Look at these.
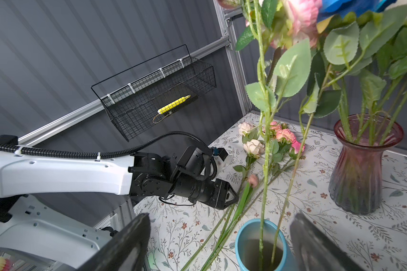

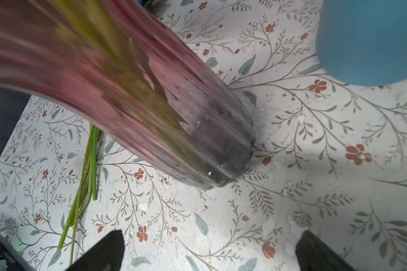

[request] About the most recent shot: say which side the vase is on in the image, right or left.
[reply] Left
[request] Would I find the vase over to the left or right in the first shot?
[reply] Right
